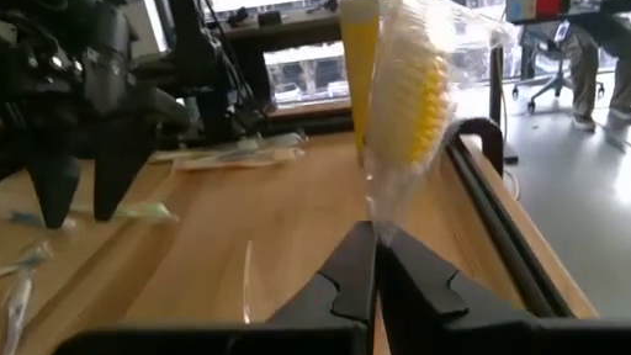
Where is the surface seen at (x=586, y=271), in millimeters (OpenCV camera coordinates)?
(1020, 356, 1440)

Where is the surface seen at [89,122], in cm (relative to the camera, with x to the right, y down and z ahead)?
(-19.2, -4.7, 35.0)

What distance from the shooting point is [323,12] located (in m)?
1.090

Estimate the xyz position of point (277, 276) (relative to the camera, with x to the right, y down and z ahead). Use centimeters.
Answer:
(-3.3, 8.8, 36.1)

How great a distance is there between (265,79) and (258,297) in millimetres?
768

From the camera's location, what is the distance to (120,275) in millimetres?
401

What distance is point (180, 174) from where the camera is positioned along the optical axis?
0.612 metres

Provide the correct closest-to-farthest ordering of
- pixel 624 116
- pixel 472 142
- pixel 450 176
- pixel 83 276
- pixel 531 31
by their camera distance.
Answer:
pixel 83 276 → pixel 450 176 → pixel 472 142 → pixel 624 116 → pixel 531 31

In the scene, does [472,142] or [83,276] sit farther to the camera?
[472,142]

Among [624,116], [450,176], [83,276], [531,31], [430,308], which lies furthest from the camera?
[531,31]

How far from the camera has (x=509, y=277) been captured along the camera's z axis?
1.008 feet

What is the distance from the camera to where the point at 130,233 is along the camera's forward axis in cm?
47.4

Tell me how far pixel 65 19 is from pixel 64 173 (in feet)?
0.440

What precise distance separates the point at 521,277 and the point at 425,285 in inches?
10.52

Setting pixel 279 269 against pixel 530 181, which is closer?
pixel 279 269

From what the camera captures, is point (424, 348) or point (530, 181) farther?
point (530, 181)

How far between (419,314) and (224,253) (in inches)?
14.20

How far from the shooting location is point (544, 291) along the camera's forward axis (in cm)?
26.9

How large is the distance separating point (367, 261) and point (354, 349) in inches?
1.72

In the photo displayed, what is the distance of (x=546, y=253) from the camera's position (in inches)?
11.83

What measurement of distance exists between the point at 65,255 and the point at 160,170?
0.690 feet

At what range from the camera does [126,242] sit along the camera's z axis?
1.501 ft

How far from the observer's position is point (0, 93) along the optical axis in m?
0.308
